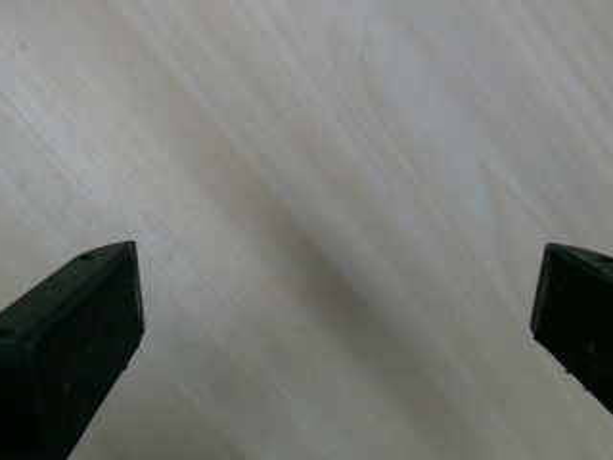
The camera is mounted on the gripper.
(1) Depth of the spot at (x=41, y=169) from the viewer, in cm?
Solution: 15.3 centimetres.
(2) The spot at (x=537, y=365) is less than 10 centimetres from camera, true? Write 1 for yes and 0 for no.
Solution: 0
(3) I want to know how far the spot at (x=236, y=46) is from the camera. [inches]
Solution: 6.0 inches.
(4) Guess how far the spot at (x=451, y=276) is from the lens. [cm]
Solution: 17.1 centimetres.
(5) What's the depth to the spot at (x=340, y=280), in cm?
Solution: 16.8 centimetres.
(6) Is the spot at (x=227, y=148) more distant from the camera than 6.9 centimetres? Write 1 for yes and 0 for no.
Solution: 1
